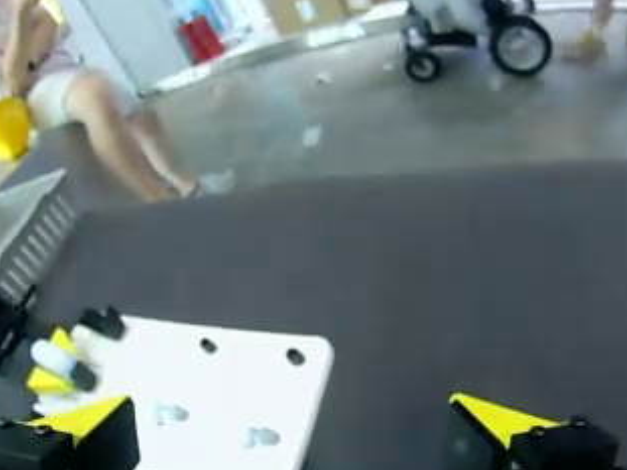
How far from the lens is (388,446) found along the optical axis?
0.761 feet

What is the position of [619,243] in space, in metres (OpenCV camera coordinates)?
(0.224, 0.003, 0.254)

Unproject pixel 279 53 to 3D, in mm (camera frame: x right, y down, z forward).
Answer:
(-251, -1353, 2975)

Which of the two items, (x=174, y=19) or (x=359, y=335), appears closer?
(x=359, y=335)

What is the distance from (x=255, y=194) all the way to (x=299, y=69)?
7.841 feet

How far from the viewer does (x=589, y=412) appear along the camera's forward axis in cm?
19.4

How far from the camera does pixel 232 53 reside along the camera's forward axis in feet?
10.269

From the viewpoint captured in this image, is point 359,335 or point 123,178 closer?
point 359,335

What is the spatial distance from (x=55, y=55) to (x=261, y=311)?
1.303 meters

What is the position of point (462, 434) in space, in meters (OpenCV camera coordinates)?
(0.037, 0.048, 0.091)

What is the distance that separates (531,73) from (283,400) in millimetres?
1999

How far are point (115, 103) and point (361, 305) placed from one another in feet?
3.572

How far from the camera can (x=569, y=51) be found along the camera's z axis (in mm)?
1772

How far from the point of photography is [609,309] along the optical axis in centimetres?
22.8

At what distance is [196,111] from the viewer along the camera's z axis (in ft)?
9.068

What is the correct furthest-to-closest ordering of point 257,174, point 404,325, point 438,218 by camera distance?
point 257,174 > point 438,218 > point 404,325

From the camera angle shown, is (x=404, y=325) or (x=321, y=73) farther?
(x=321, y=73)

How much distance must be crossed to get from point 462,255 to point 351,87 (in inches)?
80.80

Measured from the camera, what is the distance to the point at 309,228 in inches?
15.52

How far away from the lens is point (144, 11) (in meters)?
2.987

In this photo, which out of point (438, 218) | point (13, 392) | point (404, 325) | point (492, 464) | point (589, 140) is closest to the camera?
point (492, 464)

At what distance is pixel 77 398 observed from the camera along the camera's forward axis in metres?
0.341

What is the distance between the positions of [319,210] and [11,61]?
44.71 inches
